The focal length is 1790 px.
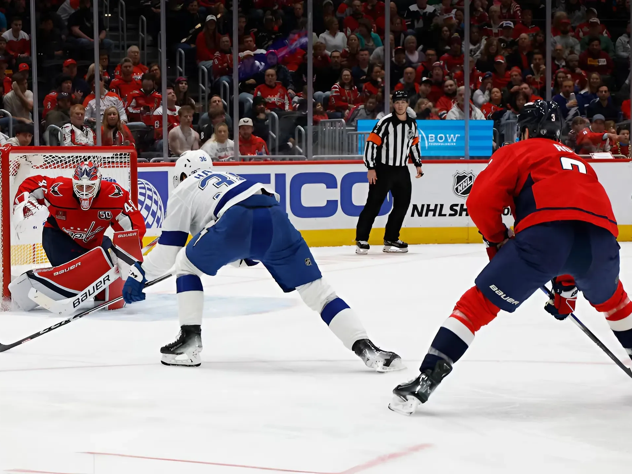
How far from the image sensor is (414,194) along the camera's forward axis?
1819 centimetres

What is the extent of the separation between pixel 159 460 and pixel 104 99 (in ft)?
38.0

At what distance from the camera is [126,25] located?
16.8 m

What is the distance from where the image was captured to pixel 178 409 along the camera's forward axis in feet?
19.5

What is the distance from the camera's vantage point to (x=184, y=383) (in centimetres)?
669

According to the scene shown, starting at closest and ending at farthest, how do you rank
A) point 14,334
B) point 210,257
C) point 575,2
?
point 210,257 < point 14,334 < point 575,2

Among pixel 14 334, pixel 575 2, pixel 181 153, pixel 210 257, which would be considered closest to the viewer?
pixel 210 257

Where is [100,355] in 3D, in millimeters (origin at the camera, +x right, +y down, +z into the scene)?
(-946, 517, 7838)

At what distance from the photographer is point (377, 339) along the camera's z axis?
865cm

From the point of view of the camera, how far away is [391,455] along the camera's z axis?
193 inches

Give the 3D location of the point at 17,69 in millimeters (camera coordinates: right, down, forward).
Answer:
(-2700, -1517, 16177)

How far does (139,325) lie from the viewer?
9.42 m

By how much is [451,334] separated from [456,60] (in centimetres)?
1379

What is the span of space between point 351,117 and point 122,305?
779 cm

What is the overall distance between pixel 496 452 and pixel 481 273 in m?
0.89

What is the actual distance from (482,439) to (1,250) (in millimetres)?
6100

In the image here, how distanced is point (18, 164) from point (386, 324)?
10.3 ft

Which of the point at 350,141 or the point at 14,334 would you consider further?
the point at 350,141

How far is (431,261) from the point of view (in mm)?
15225

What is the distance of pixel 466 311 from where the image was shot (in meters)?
5.66

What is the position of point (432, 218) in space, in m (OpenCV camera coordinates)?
(1.19, -0.19, 18.29)

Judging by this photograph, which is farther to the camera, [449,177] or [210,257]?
[449,177]

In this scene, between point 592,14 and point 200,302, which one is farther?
point 592,14
